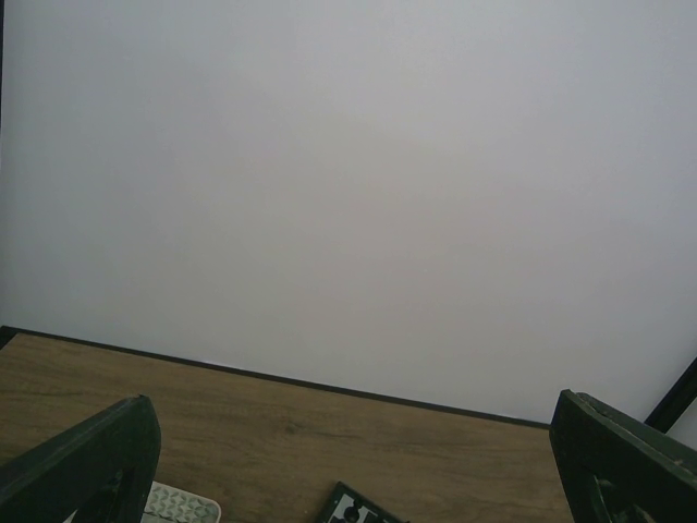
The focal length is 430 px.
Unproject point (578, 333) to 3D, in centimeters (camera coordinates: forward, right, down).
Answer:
(75.8, 40.4, 12.3)

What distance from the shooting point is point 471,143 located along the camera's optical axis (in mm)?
582

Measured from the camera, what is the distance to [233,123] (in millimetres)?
527

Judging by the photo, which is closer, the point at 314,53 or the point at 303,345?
the point at 314,53

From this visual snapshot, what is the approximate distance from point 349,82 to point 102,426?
51.8cm

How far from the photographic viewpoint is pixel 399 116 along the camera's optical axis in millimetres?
552

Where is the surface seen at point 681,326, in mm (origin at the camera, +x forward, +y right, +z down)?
(787, 613, 114)

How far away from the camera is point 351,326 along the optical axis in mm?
678

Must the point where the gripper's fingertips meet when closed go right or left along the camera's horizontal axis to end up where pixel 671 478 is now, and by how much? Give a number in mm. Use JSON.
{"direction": "right", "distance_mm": 45}

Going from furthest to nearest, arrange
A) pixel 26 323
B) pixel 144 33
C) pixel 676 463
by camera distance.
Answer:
1. pixel 26 323
2. pixel 144 33
3. pixel 676 463

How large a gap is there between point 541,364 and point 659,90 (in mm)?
471

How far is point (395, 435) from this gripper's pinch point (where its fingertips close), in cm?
59.3

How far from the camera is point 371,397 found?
2.383 ft

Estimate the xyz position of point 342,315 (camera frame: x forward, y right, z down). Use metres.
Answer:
(0.668, -0.016, 0.078)

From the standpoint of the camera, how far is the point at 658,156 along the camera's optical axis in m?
0.632

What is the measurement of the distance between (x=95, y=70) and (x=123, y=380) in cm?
38.2

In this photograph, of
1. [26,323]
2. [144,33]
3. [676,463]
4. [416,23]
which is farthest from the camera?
[26,323]

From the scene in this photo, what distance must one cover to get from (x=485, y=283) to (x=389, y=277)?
0.523 ft

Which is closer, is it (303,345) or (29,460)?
(29,460)

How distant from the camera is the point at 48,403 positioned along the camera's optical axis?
1.608ft

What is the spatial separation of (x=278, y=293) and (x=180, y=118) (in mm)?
270

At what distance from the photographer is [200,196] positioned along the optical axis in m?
0.559

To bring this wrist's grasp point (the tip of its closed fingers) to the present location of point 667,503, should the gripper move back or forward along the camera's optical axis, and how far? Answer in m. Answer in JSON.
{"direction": "back", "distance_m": 0.034}

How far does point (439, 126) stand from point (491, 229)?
17.7 centimetres

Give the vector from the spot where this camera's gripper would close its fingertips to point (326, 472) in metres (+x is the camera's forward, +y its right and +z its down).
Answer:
(0.441, -0.034, 0.227)

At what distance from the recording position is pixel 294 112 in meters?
0.532

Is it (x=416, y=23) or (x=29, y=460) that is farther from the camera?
(x=416, y=23)
